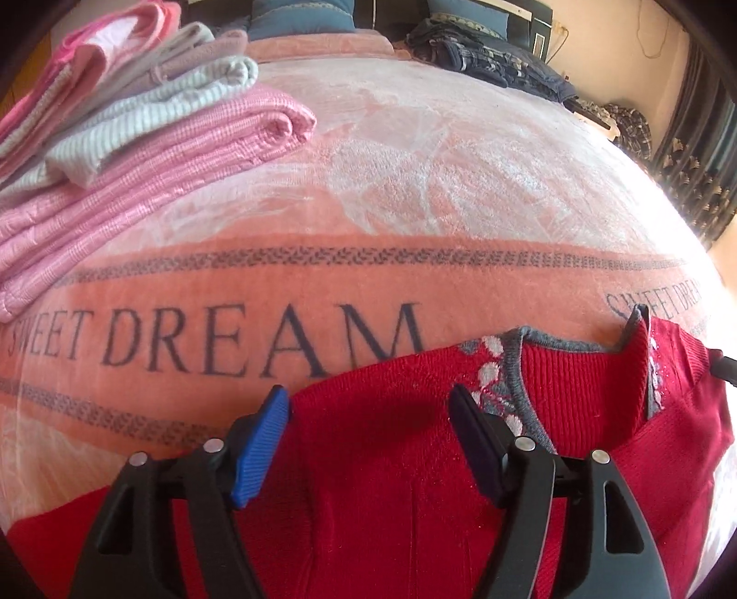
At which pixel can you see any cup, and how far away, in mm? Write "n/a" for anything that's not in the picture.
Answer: n/a
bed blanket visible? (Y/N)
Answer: Y
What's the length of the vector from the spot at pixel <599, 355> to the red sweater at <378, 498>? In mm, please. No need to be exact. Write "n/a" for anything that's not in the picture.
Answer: ~162 mm
